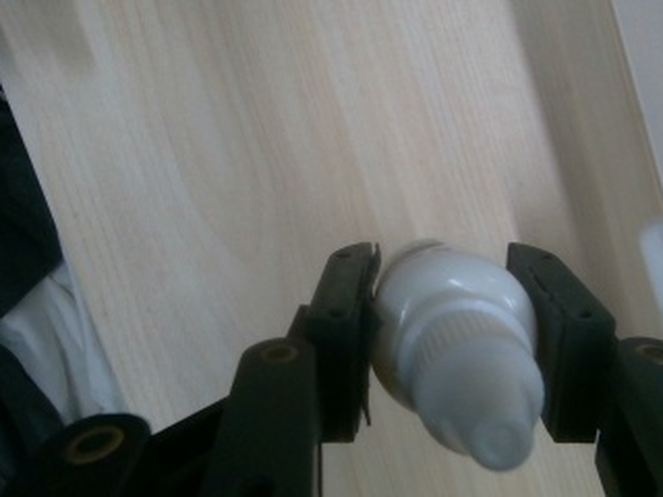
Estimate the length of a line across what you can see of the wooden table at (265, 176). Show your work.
True size: about 21.5 cm
Endpoints: (55, 217), (637, 105)
Size in pixels = sqrt((637 - 55)^2 + (217 - 105)^2) = 593 px
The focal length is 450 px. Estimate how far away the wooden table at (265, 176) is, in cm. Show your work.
Depth = focal length * true size / size in pixels = 450 * 21.5 / 593 = 16.3 cm
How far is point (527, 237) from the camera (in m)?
0.168
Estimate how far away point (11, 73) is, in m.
0.154
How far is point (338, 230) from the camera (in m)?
0.165
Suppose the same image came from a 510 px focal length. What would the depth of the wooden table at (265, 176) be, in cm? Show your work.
Depth = focal length * true size / size in pixels = 510 * 21.5 / 593 = 18.5 cm
